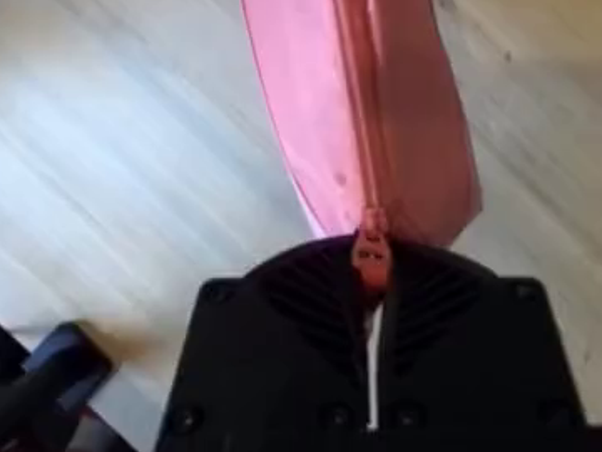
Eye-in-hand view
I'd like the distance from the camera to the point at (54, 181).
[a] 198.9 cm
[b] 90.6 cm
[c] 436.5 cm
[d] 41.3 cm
[d]
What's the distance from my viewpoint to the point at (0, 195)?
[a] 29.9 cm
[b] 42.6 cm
[b]
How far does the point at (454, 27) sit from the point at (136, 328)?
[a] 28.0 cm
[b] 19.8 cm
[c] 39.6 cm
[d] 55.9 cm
[a]
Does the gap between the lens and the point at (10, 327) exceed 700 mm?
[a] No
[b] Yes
[a]
